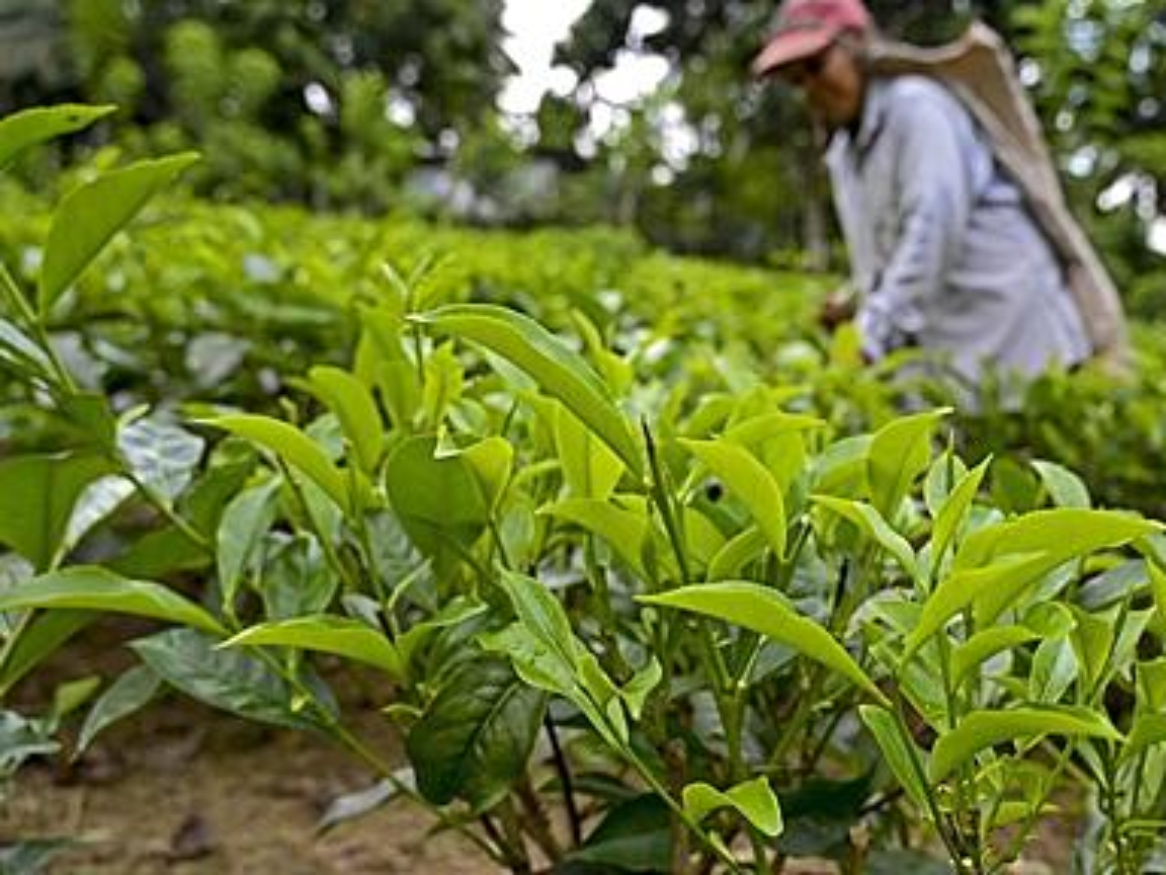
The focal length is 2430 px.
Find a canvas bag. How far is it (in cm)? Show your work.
Pixel: (1021, 162)
Opposite edges: (945, 47), (1131, 363)
Apparent span = √((1131 - 945)² + (363 - 47)²) = 367 px
Actual span ≈ 72.6 cm
Depth = focal length × actual span / apparent span = 2430 × 72.6 / 367 = 480.7 cm
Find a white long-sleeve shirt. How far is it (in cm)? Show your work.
Pixel: (945, 238)
Opposite edges: (866, 92), (1027, 375)
Apparent span = √((1027 - 866)² + (375 - 92)²) = 326 px
Actual span ≈ 61.7 cm
Depth = focal length × actual span / apparent span = 2430 × 61.7 / 326 = 459.9 cm
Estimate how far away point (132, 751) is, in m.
3.470
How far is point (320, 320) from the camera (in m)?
3.285
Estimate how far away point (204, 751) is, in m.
3.492
